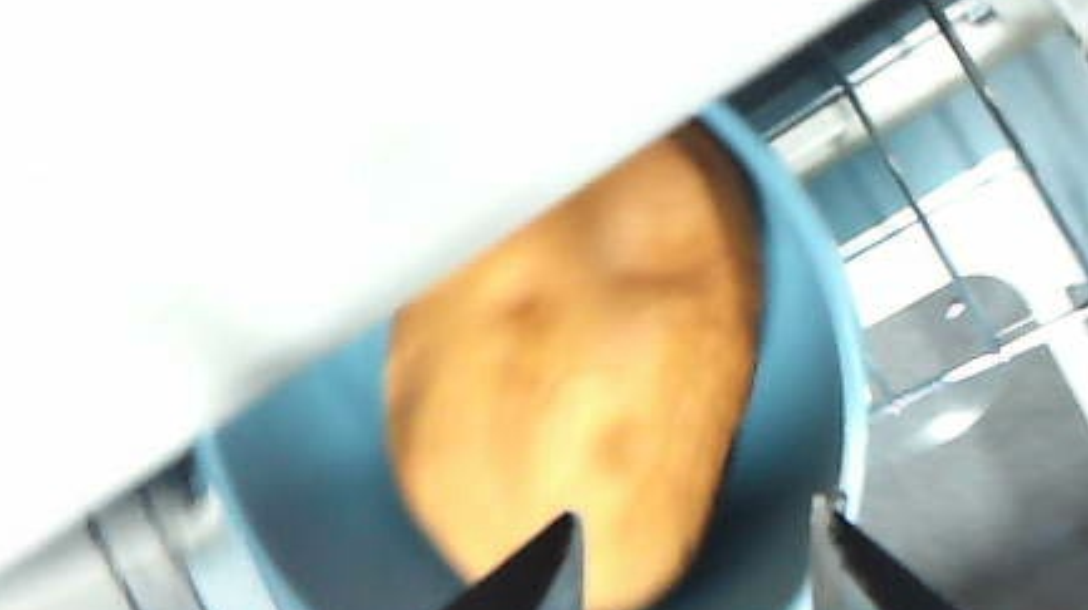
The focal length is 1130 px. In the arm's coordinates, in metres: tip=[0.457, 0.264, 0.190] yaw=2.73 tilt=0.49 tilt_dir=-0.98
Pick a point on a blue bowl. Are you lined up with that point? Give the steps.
Blue bowl: pixel (802, 377)
Going straight down, the gripper lands at: (828, 460)
Gap right in the picture ~ -0.008 m
Gap up in the picture ~ 0.012 m
Picture right, in the arm's axes = (cos(yaw), sin(yaw)) = (cos(2.73), sin(2.73)) = (-0.916, 0.400)
Picture up, in the arm's axes = (-sin(yaw), cos(yaw)) = (-0.400, -0.916)
Move = gap right * picture right + gap up * picture up = -0.008 * (-0.916, 0.400) + 0.012 * (-0.400, -0.916) = (0.003, -0.014) m
New position = tip + move = (0.457, 0.264) + (0.003, -0.014) = (0.460, 0.250) m
Distance to move = sqrt(0.003**2 + (-0.014)**2) = 0.014 m
Lined up (within 0.02 m)? 0.014 < 0.02, so yes
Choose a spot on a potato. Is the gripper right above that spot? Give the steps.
Potato: pixel (579, 397)
Going straight down, the gripper lands at: (828, 460)
Gap right in the picture ~ -0.034 m
Gap up in the picture ~ 0.010 m
Picture right, in the arm's axes = (cos(yaw), sin(yaw)) = (cos(2.73), sin(2.73)) = (-0.916, 0.400)
Picture up, in the arm's axes = (-sin(yaw), cos(yaw)) = (-0.400, -0.916)
Move = gap right * picture right + gap up * picture up = -0.034 * (-0.916, 0.400) + 0.010 * (-0.400, -0.916) = (0.027, -0.023) m
New position = tip + move = (0.457, 0.264) + (0.027, -0.023) = (0.484, 0.241) m
Distance to move = sqrt(0.027**2 + (-0.023)**2) = 0.035 m
Lined up (within 0.02 m)? 0.035 >= 0.02, so no
